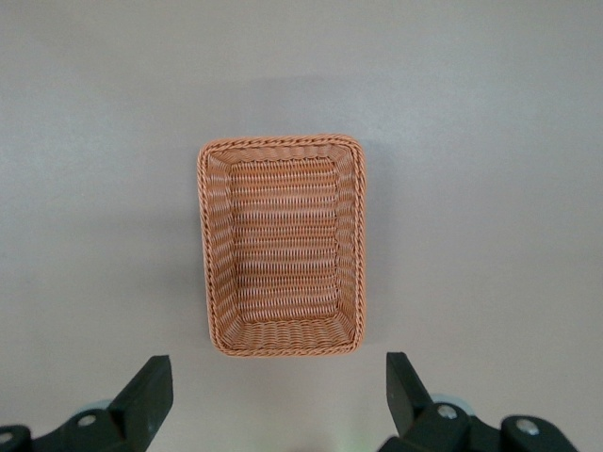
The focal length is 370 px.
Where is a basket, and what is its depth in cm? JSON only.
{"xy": [281, 198], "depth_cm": 59.9}
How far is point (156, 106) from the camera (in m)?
0.582
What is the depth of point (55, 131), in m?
0.593
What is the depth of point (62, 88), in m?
0.582
